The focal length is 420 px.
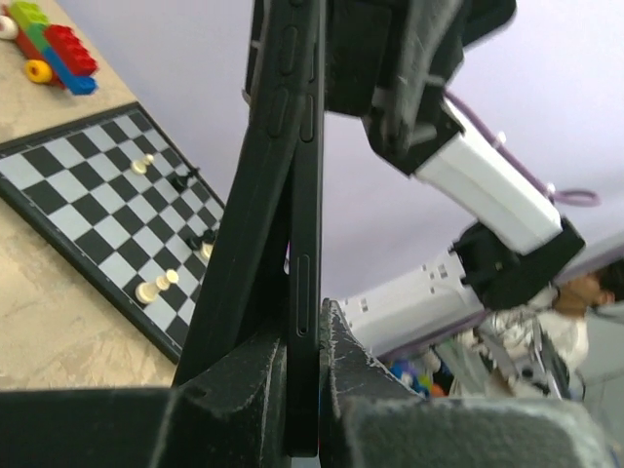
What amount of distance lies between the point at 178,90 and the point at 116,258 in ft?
1.197

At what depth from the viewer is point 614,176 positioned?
68.5 cm

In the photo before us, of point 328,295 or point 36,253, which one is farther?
point 328,295

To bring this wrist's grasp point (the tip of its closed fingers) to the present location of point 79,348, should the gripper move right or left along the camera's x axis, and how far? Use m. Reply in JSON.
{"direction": "left", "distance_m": 0.235}

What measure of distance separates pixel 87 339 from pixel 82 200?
6.50 inches

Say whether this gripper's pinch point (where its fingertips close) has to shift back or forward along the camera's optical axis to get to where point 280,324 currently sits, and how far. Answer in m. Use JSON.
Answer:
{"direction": "back", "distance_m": 0.037}

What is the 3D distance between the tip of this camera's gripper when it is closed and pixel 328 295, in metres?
0.782

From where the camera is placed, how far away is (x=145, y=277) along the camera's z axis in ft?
1.720

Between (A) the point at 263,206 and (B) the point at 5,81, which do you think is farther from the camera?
(B) the point at 5,81

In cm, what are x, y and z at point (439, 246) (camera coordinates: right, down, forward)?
(24.6, 2.4, 79.9)

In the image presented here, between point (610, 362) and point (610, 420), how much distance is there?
0.402 meters

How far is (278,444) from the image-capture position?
7.8cm

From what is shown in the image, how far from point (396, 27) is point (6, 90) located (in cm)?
53.2

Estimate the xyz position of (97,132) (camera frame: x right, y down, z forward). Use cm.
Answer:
(-29.1, -13.9, 58.3)

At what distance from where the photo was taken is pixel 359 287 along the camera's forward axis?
0.869m

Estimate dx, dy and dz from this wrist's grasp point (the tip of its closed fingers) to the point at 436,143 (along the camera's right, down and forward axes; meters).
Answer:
(0.097, -0.095, 0.170)

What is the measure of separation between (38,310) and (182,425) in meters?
0.463

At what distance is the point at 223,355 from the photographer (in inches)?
3.87

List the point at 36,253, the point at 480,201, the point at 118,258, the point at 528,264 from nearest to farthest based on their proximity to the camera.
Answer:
the point at 480,201
the point at 528,264
the point at 36,253
the point at 118,258

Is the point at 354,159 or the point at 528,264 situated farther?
the point at 354,159

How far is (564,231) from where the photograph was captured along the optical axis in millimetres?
400

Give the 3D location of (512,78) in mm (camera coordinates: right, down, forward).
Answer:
(319, -248, 651)

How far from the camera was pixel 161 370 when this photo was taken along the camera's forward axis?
498 millimetres

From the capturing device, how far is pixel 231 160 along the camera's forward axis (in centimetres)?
77.6

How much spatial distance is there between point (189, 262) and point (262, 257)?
52.7 centimetres

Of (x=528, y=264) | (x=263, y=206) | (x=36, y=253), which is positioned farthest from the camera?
(x=36, y=253)

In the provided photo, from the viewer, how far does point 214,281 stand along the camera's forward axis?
100 millimetres
